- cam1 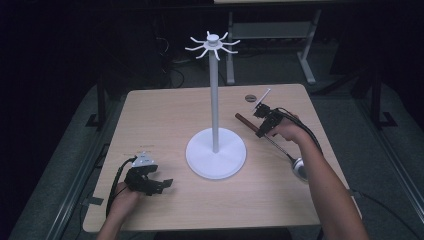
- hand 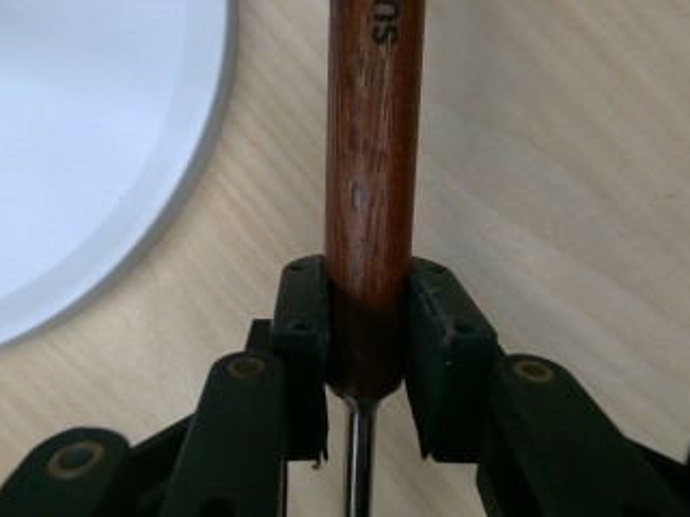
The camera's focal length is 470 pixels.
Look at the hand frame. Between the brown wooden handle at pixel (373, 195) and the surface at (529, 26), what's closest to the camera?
the brown wooden handle at pixel (373, 195)
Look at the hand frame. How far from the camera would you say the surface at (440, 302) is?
approx. 8.0 cm
